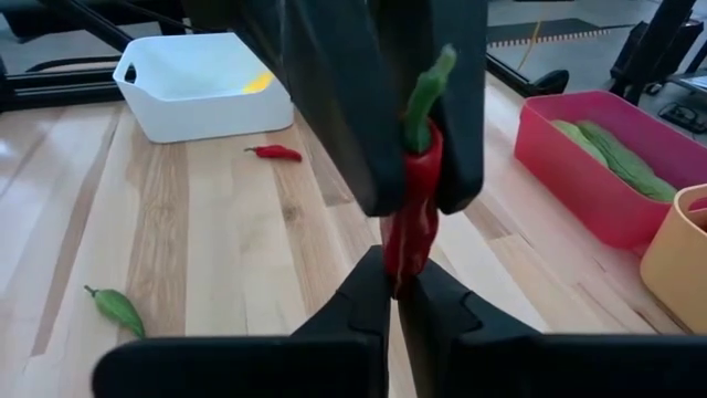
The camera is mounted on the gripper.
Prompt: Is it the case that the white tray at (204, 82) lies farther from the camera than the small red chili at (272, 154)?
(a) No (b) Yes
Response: b

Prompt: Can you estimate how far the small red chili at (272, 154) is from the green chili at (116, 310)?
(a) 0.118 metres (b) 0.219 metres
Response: b

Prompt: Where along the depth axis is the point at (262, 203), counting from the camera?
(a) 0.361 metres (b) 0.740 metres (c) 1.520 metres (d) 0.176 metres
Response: a

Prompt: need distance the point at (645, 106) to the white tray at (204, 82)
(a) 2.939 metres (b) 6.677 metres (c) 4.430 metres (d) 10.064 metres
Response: a

